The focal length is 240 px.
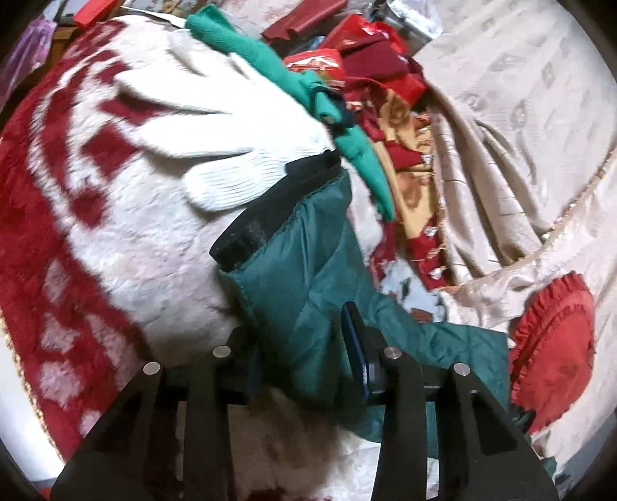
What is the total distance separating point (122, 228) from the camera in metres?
0.08

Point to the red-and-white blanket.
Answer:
(57, 231)

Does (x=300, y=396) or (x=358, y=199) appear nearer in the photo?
(x=300, y=396)

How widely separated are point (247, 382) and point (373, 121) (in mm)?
450

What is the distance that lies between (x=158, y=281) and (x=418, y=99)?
625 mm

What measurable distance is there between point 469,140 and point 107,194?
2.002 ft

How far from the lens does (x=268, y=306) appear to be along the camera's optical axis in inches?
3.69

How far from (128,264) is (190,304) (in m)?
0.04

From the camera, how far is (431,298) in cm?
32.4

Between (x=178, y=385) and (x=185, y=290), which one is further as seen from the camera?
(x=185, y=290)

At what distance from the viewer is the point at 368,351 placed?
0.08 m

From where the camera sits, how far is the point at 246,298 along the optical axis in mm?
88

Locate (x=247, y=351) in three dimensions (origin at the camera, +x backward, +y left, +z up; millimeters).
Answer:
(-79, 21, -36)

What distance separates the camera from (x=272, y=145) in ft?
0.46

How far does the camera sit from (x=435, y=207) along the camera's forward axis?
45.2 centimetres

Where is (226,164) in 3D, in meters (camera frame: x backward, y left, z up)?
(-0.110, 0.040, 0.044)

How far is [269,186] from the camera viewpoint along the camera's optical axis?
0.431 feet
